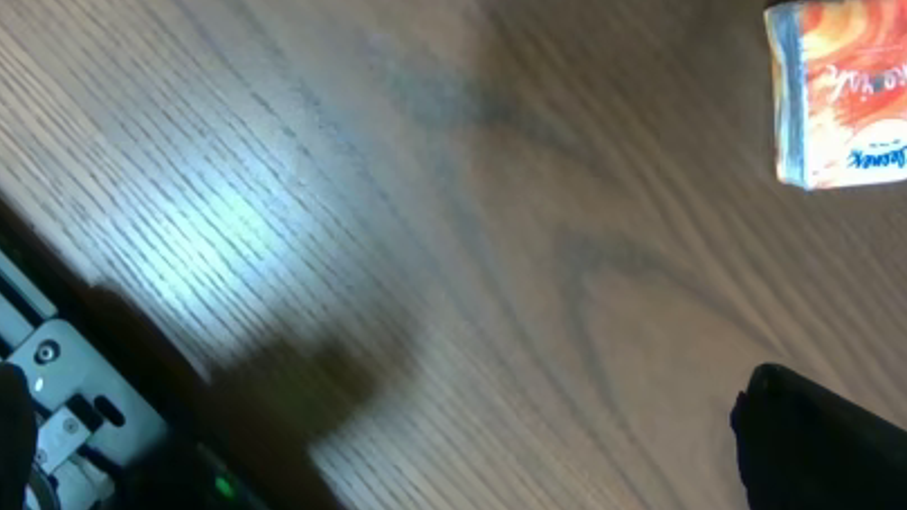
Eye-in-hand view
* **the orange tissue pack at 849,39 side-to-side offset from the gripper axis:** right 17.5 centimetres
* **forward distance from the fingertips along the gripper's pointing direction to the orange tissue pack at 849,39:** 19.0 centimetres
